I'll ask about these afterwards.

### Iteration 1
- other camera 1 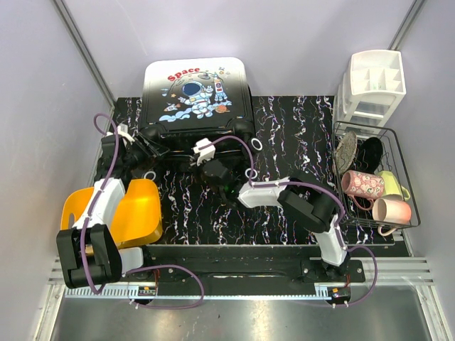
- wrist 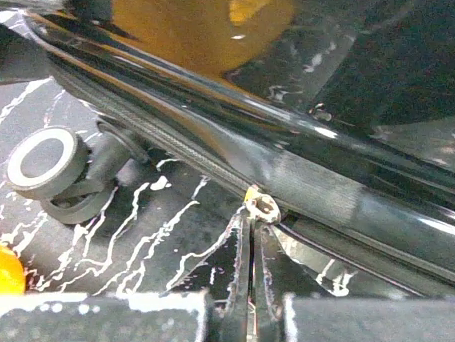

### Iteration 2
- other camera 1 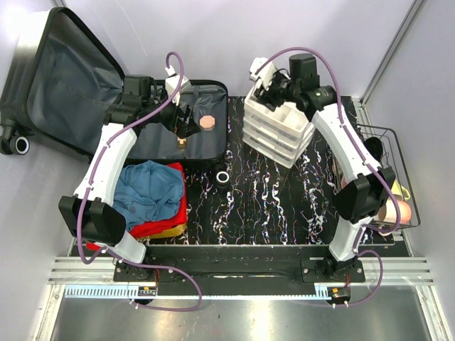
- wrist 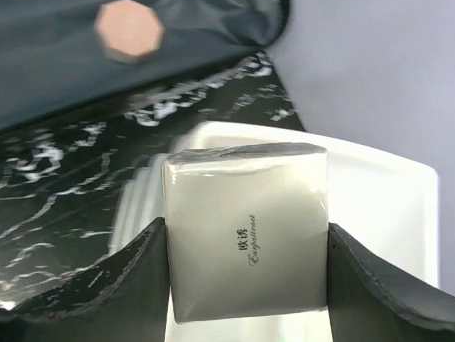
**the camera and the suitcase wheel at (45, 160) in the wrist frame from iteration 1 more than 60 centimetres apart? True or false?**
false

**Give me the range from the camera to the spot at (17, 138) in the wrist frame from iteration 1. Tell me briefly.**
I'd estimate 35.1 centimetres.

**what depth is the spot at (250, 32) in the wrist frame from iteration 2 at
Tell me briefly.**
Estimated at 46.2 centimetres.

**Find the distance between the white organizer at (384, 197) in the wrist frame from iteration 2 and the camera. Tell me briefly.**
Estimated at 26.2 centimetres.

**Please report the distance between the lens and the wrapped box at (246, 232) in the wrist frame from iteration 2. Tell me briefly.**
12.6 centimetres, roughly.

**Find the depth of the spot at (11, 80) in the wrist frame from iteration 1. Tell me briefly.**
It's roughly 16.6 centimetres from the lens.

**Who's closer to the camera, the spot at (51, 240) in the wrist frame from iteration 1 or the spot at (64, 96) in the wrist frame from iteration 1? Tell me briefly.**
The spot at (51, 240) in the wrist frame from iteration 1 is closer to the camera.

